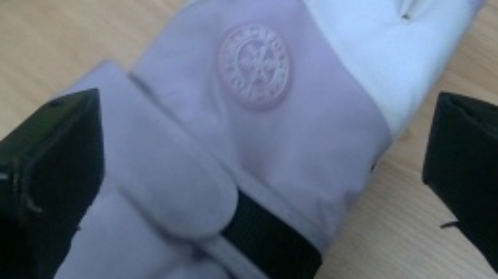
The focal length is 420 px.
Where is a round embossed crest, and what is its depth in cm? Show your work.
Location: (252, 56)
Edges: (226, 36), (283, 93)
Size in pixels = √((283 - 226)² + (93 - 36)²) = 81 px
Real size ≈ 2.8 cm
Distance from the camera = focal length × real size / size in pixels = 420 × 2.8 / 81 = 14.5 cm
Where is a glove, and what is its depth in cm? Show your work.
Location: (258, 110)
Edges: (142, 58), (359, 194)
Size in pixels = √((359 - 142)² + (194 - 58)²) = 256 px
Real size ≈ 9.2 cm
Distance from the camera = focal length × real size / size in pixels = 420 × 9.2 / 256 = 15.1 cm
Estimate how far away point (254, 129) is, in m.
0.141
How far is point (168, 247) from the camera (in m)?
0.117
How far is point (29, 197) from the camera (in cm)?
6.5
